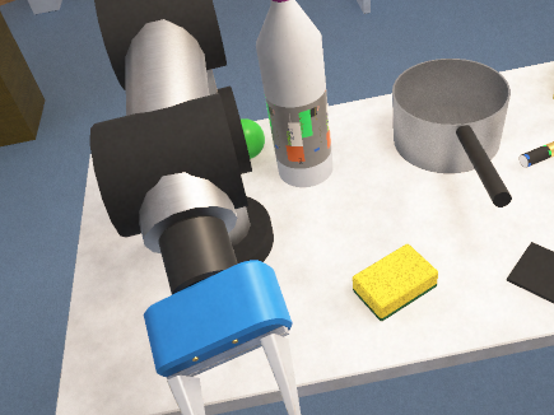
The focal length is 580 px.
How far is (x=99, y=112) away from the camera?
8.733ft

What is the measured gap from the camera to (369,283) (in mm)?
729

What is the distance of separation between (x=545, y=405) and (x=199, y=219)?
1.35 meters

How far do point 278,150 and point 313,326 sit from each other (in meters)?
0.28

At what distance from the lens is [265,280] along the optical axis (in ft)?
1.47

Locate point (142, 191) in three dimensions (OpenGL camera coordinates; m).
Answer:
(-0.112, 0.013, -0.483)

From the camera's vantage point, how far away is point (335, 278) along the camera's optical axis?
2.560 feet

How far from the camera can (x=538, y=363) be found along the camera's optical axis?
5.179 feet

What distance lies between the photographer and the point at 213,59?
2.014 feet

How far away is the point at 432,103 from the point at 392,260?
14.11 inches

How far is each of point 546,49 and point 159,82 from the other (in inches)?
96.55

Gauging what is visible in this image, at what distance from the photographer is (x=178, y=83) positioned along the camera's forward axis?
53.7 cm

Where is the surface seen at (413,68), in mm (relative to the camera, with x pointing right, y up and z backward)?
(217, 222, -924)

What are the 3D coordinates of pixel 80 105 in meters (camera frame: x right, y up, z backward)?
(-0.923, 0.482, -2.727)

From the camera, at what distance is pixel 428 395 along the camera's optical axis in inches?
61.39

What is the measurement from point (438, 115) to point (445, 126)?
165 millimetres

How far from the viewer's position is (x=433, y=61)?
92.8cm
